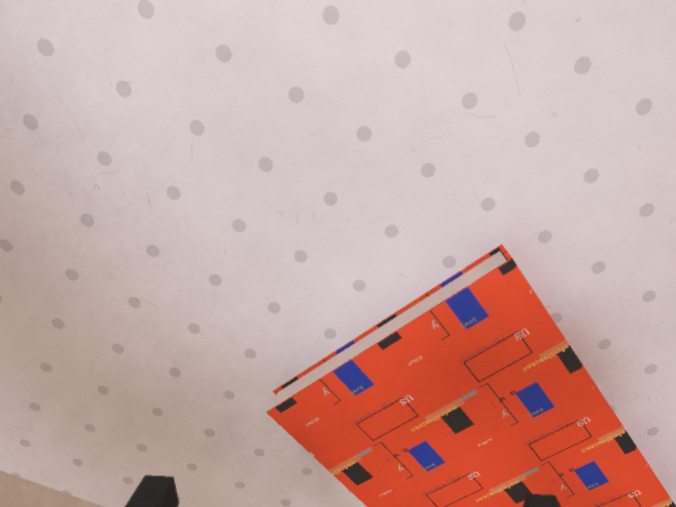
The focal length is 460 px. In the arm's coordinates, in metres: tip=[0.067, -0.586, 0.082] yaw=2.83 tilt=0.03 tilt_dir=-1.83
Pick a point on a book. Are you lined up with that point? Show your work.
Book: pixel (476, 432)
Going straight down, the gripper lands at: (359, 305)
Error right in the picture ≈ 0.065 m
Error up in the picture ≈ -0.063 m
Picture right, in the arm's axes = (cos(yaw), sin(yaw)) = (cos(2.83), sin(2.83)) = (-0.952, 0.307)
Picture up, in the arm's axes = (-sin(yaw), cos(yaw)) = (-0.307, -0.952)
Move = error right * picture right + error up * picture up = 0.065 * (-0.952, 0.307) + (-0.063) * (-0.307, -0.952) = (-0.043, 0.080) m
Target = tip + move = (0.067, -0.586) + (-0.043, 0.080) = (0.024, -0.506) m
Length of the move = sqrt((-0.043)^2 + 0.080^2) = 0.091 m
Lined up (within 0.02 m)? 0.091 >= 0.02, so no
